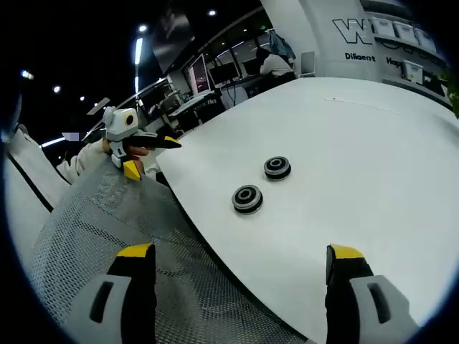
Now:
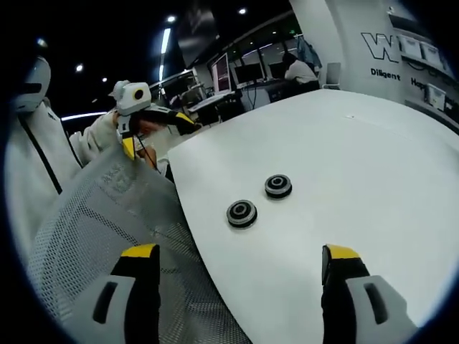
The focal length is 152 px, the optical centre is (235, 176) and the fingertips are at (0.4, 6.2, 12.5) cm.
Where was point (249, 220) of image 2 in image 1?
[255, 204]
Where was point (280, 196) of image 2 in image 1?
[280, 177]
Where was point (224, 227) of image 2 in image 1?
[231, 214]
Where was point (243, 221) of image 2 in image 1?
[249, 205]
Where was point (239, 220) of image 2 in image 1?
[246, 204]
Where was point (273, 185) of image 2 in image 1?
[272, 167]
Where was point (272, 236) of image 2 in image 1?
[277, 219]
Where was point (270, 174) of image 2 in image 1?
[268, 158]
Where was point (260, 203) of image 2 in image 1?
[262, 186]
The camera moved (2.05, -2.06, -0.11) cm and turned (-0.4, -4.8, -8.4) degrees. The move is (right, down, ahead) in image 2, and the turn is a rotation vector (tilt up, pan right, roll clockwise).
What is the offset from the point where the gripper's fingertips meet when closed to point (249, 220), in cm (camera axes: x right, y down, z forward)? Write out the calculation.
In image 1: (255, 204)
Lens distortion: small
Corrected for the turn = (255, 204) rotated by (0.4, 4.8, 8.4) degrees = (264, 207)
Shift in x = 264 - 249 = 15 px
Pixels from centre = 264 - 235 = 29 px
Depth = (focal length * move right - pixels from centre * move ahead) / shift = (152 * 2.05 - 29 * (-0.11)) / 15 = (311.6 - (-3.19)) / 15 = 314.79 / 15 = 21.0 cm
Right of the camera ~ 2.0 cm
Down from the camera ~ 6.3 cm
Offset = (right, down, depth) - fingertips = (2.0, 6.3, 21.0) - (0.4, 6.2, 12.5) = (1.6, 0.1, 8.5) cm
Between the fingers? no
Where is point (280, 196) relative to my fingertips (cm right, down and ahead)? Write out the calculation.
In image 1: (280, 177)
Lens distortion: small
Corrected for the turn = (280, 177) rotated by (0.4, 4.8, 8.4) degrees = (294, 184)
Shift in x = 294 - 280 = 14 px
Pixels from centre = 294 - 235 = 59 px
Depth = (focal length * move right - pixels from centre * move ahead) / shift = (152 * 2.05 - 59 * (-0.11)) / 14 = (311.6 - (-6.49)) / 14 = 318.09 / 14 = 22.7 cm
Right of the camera ~ 7.0 cm
Down from the camera ~ 3.2 cm
Offset = (right, down, depth) - fingertips = (7.0, 3.2, 22.7) - (0.4, 6.2, 12.5) = (6.6, -3.0, 10.2) cm
Between the fingers? no
